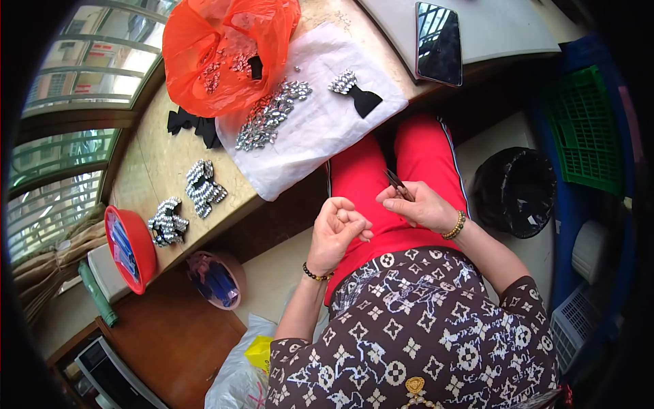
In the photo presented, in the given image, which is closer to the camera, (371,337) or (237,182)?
(371,337)

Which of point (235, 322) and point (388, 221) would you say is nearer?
point (388, 221)

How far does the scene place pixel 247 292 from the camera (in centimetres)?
110.2

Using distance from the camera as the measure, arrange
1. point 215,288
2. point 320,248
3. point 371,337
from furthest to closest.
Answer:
point 215,288 > point 320,248 > point 371,337

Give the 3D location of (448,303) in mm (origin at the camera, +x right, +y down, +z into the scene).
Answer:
(135, 103, 190)

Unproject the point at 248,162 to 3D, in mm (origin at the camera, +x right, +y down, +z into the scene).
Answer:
(-154, -93, 378)

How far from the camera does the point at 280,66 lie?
0.289 meters

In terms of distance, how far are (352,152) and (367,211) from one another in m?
0.122

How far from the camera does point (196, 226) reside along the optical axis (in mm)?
451

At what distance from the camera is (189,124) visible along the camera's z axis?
37.9 centimetres

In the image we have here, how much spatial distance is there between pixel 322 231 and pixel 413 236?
0.171 meters

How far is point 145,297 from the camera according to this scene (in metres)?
0.751

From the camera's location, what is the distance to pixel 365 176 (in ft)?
1.326

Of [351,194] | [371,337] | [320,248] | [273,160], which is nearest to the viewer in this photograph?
[371,337]

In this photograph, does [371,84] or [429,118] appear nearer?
[371,84]

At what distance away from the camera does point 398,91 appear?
11.57 inches

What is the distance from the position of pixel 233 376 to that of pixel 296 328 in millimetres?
731

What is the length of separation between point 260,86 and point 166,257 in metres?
0.600

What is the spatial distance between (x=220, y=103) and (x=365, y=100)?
24.6cm

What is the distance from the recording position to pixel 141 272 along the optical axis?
1.456 feet

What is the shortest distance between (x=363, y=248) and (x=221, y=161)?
0.341 metres

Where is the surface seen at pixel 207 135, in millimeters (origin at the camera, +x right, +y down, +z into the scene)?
(-252, -156, 367)

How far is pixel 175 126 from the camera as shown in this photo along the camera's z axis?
0.385m
